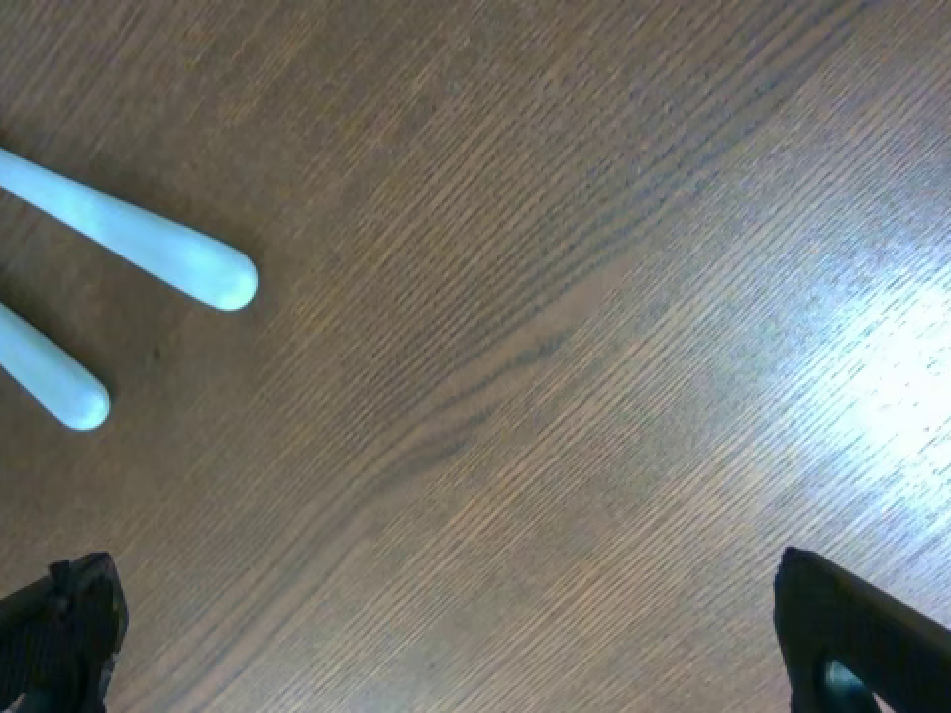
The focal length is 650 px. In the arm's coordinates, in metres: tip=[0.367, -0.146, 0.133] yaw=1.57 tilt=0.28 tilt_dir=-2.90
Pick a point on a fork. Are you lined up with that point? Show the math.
Fork: pixel (64, 199)
Going straight down, the gripper lands at: (460, 390)
Error right in the image ≈ -0.139 m
Error up in the image ≈ 0.068 m
Image right, in the arm's axes = (cos(yaw), sin(yaw)) = (cos(1.57), sin(1.57)) = (0.001, 1.000)
Image up, in the arm's axes = (-sin(yaw), cos(yaw)) = (-1.000, 0.001)
Move = error right * image right + error up * image up = -0.139 * (0.001, 1.000) + 0.068 * (-1.000, 0.001) = (-0.068, -0.139) m
New position = tip + move = (0.367, -0.146) + (-0.068, -0.139) = (0.299, -0.285) m
Length of the move = sqrt((-0.068)^2 + (-0.139)^2) = 0.155 m
Lined up (within 0.02 m)? 0.155 >= 0.02, so no
